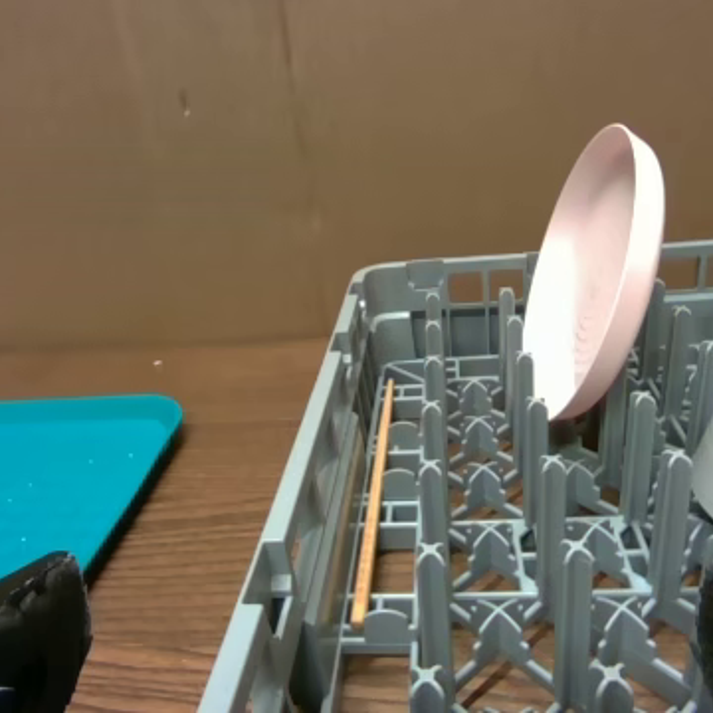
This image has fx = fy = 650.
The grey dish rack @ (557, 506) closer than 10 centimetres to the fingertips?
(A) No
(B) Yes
A
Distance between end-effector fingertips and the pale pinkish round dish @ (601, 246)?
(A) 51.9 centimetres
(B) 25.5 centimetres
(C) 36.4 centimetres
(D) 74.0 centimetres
C
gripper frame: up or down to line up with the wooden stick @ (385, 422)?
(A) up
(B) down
B
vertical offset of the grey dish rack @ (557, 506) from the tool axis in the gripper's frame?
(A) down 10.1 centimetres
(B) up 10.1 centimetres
A
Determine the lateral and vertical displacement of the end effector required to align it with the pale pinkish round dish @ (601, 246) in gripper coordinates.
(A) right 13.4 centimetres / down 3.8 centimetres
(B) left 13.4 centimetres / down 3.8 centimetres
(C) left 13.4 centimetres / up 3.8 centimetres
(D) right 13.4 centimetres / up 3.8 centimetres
A
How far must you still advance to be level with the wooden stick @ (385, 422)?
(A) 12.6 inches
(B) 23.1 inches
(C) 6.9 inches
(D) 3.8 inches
A
